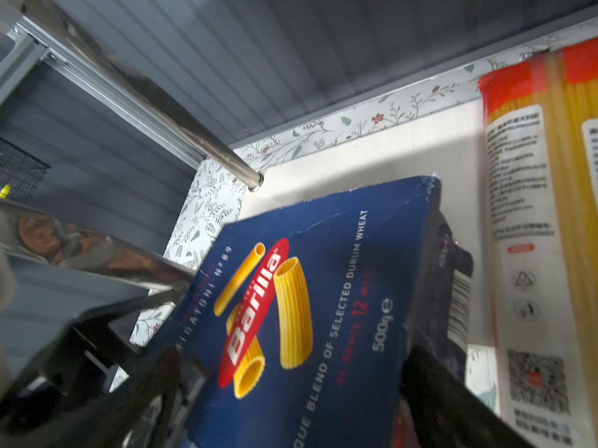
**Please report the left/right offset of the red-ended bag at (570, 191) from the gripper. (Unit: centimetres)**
16.4 to the right

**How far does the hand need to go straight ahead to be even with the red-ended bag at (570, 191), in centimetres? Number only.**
7.4

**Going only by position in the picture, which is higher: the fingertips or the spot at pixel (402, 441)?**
the fingertips

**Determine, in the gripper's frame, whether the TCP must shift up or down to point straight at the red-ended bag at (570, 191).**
up

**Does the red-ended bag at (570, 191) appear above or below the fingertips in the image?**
above

